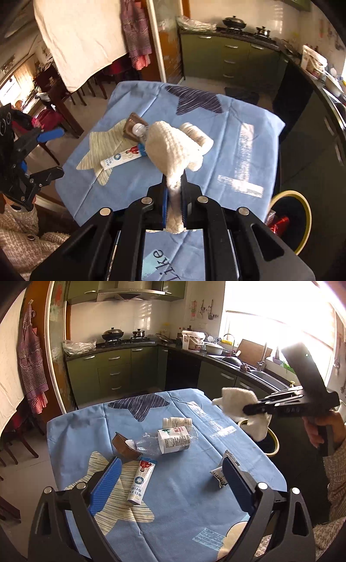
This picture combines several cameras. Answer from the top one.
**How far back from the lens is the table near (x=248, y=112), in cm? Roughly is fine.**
36

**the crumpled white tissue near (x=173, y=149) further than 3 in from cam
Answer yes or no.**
Yes.

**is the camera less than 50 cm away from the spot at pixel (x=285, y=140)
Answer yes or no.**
No.

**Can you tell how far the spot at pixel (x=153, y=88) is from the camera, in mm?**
488

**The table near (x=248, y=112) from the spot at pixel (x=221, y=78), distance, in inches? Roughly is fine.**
61

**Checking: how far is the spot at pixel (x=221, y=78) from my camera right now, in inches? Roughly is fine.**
63

